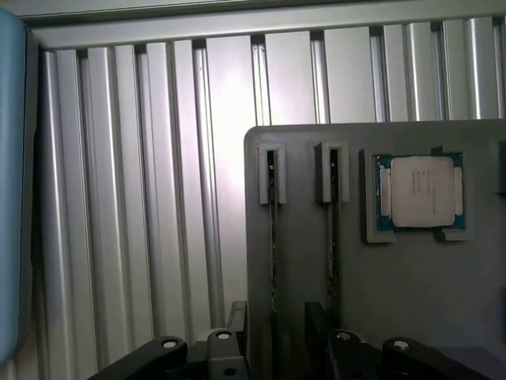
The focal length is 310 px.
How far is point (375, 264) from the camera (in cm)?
19.8
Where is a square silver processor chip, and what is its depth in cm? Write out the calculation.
Location: (422, 180)
Edge pixels: (422, 156), (422, 227)
Size in pixels = 227 - 156 = 71 px
Real size ≈ 4.2 cm
Distance = focal length × real size / size in pixels = 310 × 4.2 / 71 = 18.3 cm
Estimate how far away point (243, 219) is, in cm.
20.5
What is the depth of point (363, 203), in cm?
19.6
